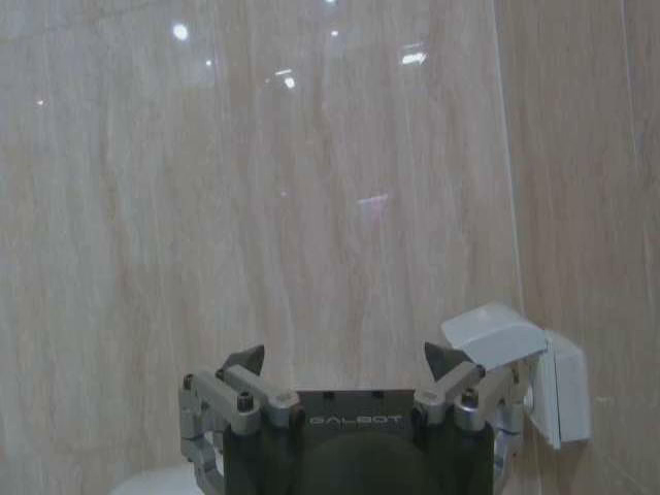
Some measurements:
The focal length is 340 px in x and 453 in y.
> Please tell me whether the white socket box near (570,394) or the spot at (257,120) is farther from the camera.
spot at (257,120)
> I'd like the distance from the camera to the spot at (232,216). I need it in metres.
0.486
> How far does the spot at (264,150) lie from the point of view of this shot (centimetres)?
48.0
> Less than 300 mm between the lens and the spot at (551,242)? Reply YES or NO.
NO
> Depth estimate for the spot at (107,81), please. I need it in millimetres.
504
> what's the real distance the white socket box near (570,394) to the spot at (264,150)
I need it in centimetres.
42.7
